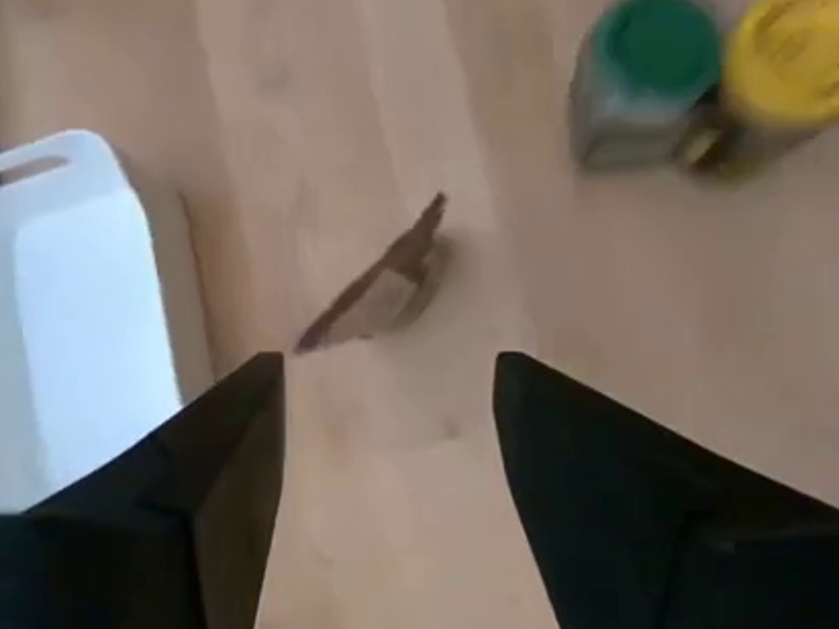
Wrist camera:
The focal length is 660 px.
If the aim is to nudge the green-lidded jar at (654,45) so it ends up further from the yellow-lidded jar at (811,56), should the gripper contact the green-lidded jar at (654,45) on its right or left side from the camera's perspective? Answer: right
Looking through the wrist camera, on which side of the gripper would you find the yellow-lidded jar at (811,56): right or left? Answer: right
